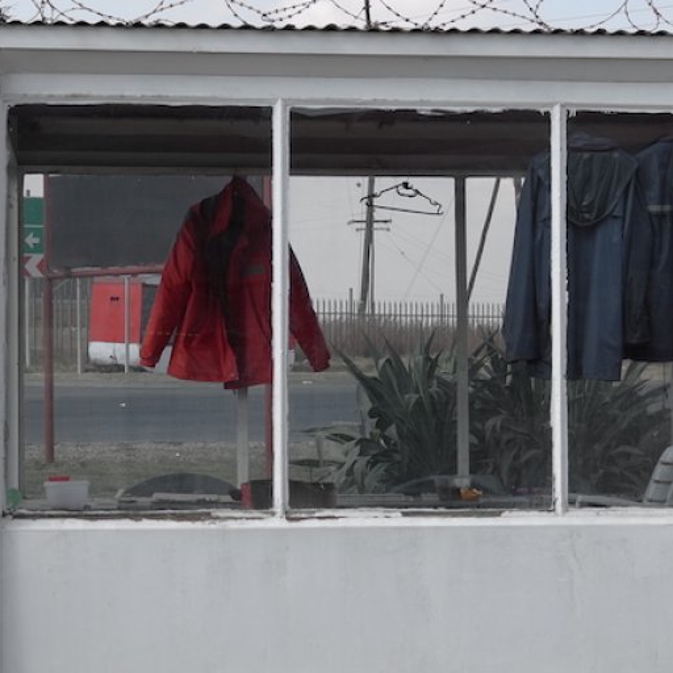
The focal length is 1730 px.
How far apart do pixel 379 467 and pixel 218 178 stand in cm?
149

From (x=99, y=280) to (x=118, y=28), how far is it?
1564 mm

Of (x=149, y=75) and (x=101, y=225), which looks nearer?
(x=149, y=75)

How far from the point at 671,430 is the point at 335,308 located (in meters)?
1.61

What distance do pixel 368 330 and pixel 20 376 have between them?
161 cm

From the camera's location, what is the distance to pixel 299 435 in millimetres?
7272

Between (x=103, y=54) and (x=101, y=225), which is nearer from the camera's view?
(x=103, y=54)

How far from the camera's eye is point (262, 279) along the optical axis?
740 cm

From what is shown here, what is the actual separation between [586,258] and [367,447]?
1.34 m

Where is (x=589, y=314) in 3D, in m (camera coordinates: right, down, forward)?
(1.07, -0.09, 7.35)

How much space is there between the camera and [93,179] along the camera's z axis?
318 inches

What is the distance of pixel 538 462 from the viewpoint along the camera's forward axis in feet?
24.4

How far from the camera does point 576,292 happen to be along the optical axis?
24.1 feet

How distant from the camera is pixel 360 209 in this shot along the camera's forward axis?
7.99m

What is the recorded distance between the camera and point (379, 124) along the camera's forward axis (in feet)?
24.3

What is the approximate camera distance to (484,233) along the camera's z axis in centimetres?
811

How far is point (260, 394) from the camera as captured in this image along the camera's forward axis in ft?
24.6

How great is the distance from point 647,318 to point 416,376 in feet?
3.87

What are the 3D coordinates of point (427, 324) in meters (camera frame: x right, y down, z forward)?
(0.43, -0.06, 8.22)

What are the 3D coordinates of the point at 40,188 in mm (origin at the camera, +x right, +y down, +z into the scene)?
(-1390, -693, 8108)
